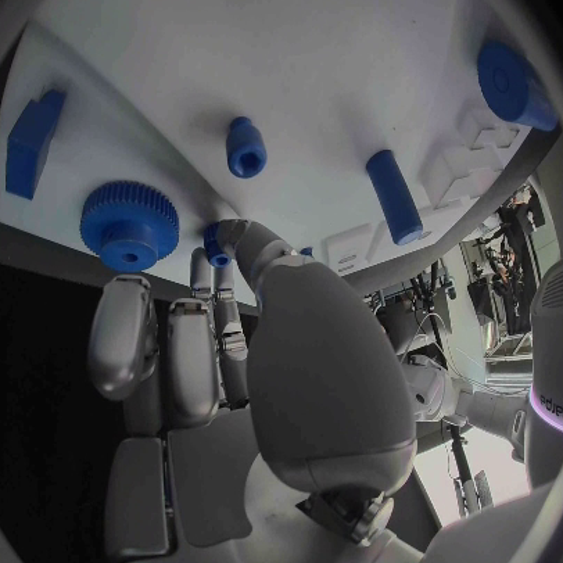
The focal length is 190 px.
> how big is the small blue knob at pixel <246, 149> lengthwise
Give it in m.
0.019 m
